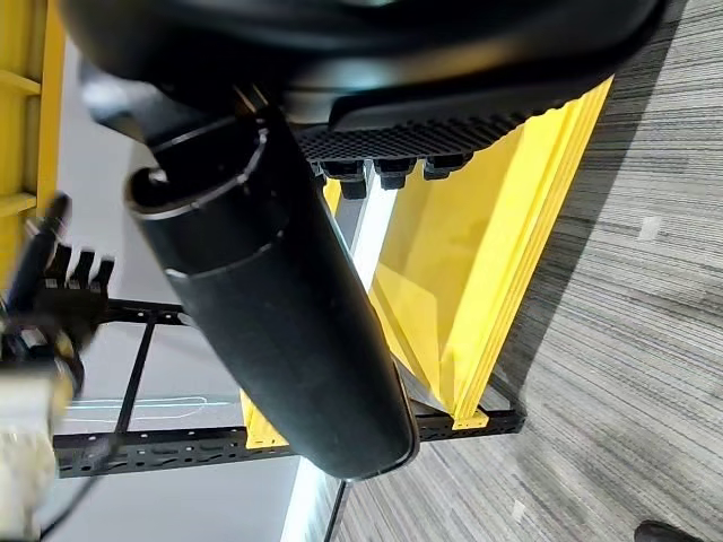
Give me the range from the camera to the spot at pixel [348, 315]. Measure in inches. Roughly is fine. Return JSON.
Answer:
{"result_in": 3}
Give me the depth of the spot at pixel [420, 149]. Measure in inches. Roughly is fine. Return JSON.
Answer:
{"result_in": 3}
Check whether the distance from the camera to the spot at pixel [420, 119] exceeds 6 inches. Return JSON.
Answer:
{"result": false}
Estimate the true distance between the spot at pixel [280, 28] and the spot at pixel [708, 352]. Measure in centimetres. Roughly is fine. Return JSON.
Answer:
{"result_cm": 70}
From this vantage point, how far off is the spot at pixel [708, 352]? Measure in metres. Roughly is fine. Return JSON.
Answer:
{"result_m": 0.49}
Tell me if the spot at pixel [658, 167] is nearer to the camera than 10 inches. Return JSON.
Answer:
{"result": false}
